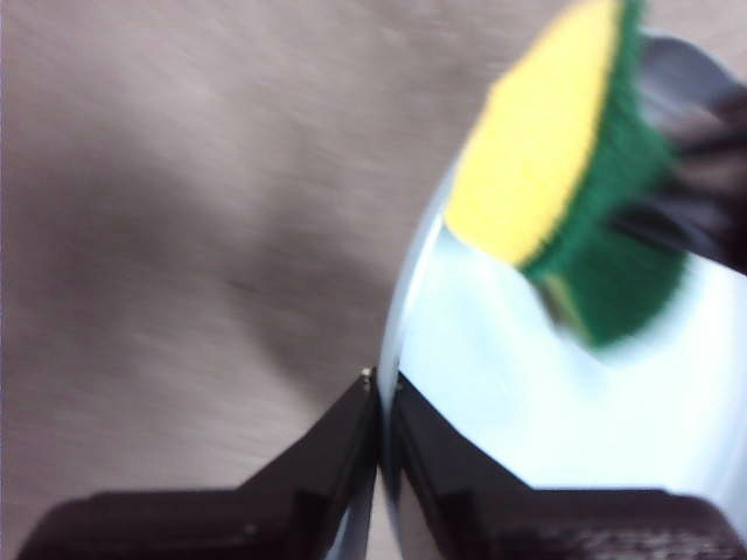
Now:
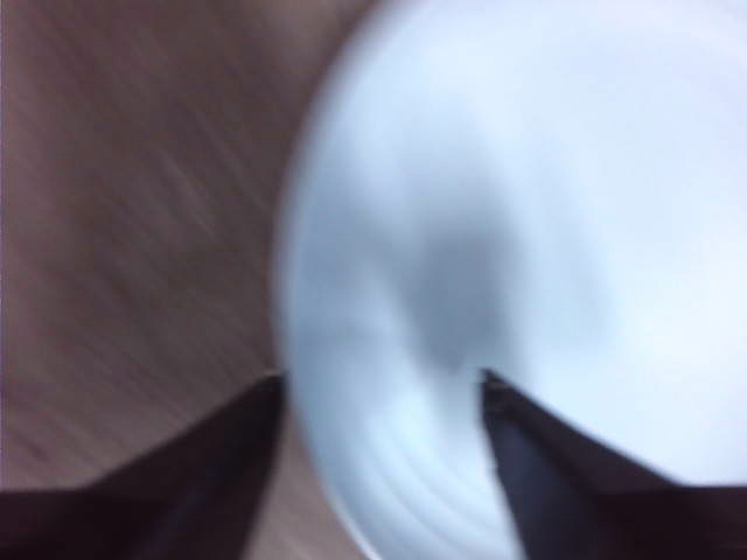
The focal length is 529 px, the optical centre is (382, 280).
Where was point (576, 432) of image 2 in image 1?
on the gripper
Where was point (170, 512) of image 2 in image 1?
on the gripper
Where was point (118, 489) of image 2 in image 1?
on the gripper
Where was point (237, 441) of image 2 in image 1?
on the gripper
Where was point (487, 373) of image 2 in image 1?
on the gripper
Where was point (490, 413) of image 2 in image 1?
on the gripper
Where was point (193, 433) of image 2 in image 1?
on the gripper
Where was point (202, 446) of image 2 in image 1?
on the gripper
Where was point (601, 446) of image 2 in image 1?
on the gripper
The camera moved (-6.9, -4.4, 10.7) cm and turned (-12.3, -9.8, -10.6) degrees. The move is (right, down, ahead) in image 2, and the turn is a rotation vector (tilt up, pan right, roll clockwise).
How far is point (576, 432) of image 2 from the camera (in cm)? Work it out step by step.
Same point in image 1: it moves with the camera, so can't triangulate
Depth ≈ 9.7 cm
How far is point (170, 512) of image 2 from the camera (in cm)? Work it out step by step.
Same point in image 1: it moves with the camera, so can't triangulate
Depth ≈ 7.7 cm
